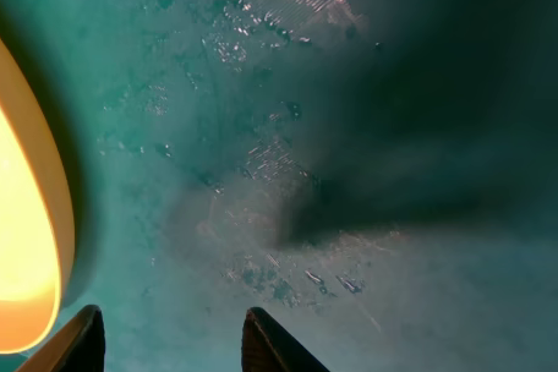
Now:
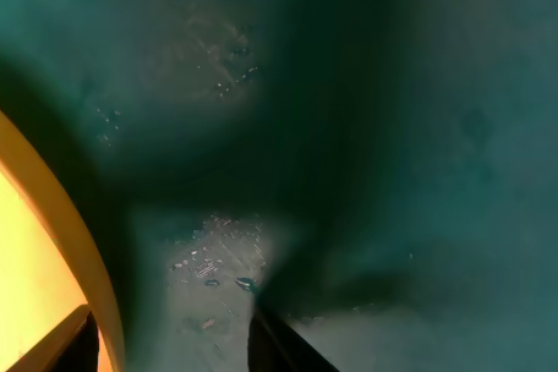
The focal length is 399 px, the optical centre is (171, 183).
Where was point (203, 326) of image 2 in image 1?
[137, 196]
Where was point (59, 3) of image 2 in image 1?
out of view
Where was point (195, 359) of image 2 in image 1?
[135, 229]
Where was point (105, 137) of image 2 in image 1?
[43, 12]
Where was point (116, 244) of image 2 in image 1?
[63, 115]
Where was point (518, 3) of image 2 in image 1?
out of view
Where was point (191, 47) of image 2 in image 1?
out of view
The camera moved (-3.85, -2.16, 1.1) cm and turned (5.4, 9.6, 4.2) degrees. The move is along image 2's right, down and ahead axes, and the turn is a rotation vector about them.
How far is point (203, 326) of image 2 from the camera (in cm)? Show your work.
Match in image 1: (137, 196)
Lens distortion: small
Without the rotation = (137, 196) rotated by (-5.4, -9.6, -4.2) degrees = (70, 240)
Disparity in x = 70 - 203 = -133 px
Pixels from centre = 70 - 171 = -101 px
Depth = (focal length · move right - pixels from centre · move ahead) / disparity = (399 · (-3.85) - (-101) · 1.1) / (-133) = (-1536.15 - (-111.1)) / (-133) = -1425.05 / (-133) = 10.7 cm
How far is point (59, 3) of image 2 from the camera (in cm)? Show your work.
Match in image 1: out of view, so can't triangulate
Depth ≈ 7.8 cm
